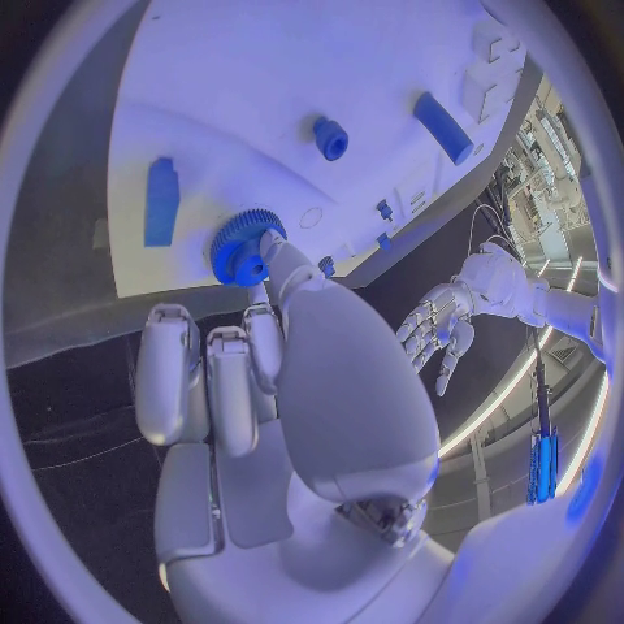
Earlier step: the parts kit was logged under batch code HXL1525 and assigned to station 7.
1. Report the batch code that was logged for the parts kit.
The parts kit was logged under batch code HXL1525.
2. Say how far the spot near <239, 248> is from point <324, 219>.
8.5 centimeters
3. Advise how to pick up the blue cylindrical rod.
Grip it gently across its middle so that it doesn't roll away.
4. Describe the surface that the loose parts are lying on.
They are on a pale, light-coloured tabletop or board with a dark area beyond its edge.
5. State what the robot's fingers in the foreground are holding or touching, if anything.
A blue toothed gear
